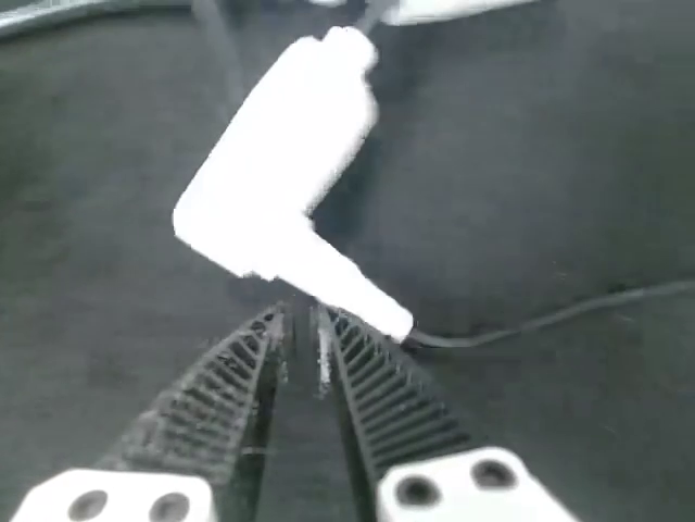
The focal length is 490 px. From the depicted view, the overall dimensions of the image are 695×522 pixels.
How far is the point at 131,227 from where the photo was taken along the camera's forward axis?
137 mm

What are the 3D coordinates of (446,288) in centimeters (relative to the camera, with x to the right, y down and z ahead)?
(3.1, 1.1, 14.6)

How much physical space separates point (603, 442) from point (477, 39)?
129mm

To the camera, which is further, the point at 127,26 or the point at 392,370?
the point at 127,26

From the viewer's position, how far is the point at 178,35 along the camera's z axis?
13.1cm

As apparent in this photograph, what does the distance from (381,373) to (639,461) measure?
0.365ft

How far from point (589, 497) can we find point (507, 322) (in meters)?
0.065

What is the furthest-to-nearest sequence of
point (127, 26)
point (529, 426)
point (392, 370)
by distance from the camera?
point (529, 426) > point (127, 26) > point (392, 370)

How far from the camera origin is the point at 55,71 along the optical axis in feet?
0.428

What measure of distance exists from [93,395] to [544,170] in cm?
14.5

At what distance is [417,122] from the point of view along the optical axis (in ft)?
0.455

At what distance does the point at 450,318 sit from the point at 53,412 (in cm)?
11.8

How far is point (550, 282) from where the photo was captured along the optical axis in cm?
14.9

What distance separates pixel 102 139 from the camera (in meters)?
0.133

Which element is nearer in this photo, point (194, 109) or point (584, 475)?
point (194, 109)

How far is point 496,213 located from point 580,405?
0.219 feet

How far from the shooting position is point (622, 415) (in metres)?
0.156

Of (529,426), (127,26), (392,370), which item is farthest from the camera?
(529,426)

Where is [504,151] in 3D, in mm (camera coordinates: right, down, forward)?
(47, -29, 142)

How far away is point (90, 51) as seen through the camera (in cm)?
13.0

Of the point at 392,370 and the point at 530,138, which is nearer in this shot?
the point at 392,370

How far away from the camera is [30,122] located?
132 millimetres

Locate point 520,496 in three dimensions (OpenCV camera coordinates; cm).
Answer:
(2.6, 3.6, 7.3)
